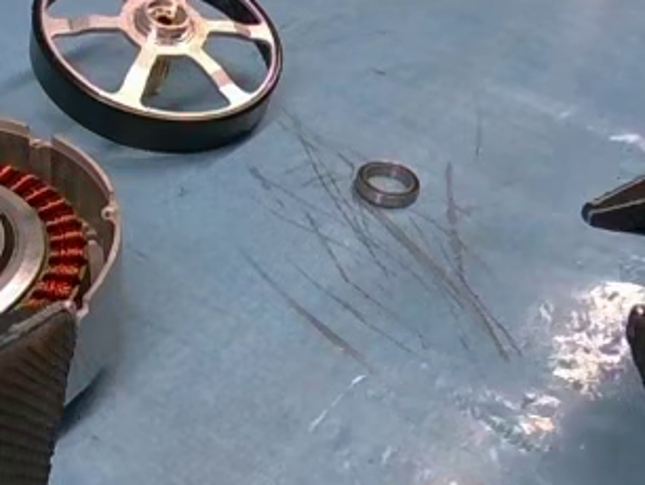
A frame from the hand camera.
**what is distance of point column 283, row 327 to the camera
In cm, please. Round it. Spell it out.**
twenty-one centimetres

**Say the depth of point column 26, row 429. In cm, please. Round it. Spell it out.**
nine centimetres

**How far is point column 517, row 36 from me, looking through this camera? In cm, please. Round it. Spell it out.**
thirty-six centimetres

**Tell me the distance from the viewpoint to point column 428, row 186. In cm, please. Round it. Spell it out.**
twenty-six centimetres

**Please compute the straight-line distance between point column 26, row 429 and point column 428, row 186. In cm, please. Round it. Spell it out.**
nineteen centimetres

**Say which is nearer to the lens: point column 428, row 62 or point column 49, row 247.**
point column 49, row 247

**Give me the range from the camera to point column 3, row 416. In cm, please. Round it. Spell it out.**
eight centimetres

